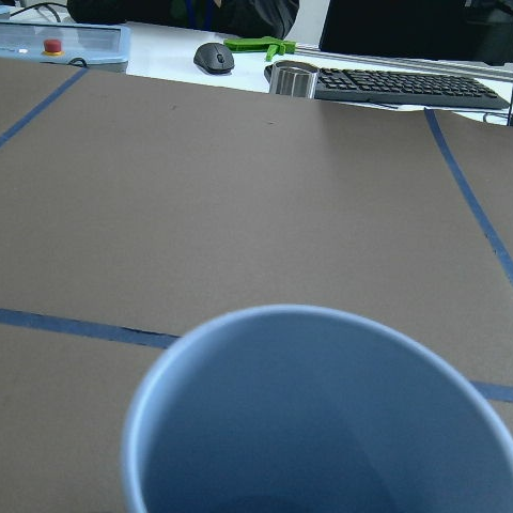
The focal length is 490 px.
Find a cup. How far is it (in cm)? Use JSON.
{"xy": [284, 408], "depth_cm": 14.2}
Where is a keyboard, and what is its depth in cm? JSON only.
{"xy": [339, 84], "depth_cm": 89.5}
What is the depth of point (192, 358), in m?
0.120
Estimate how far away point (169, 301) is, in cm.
28.3
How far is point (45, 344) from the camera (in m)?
0.248
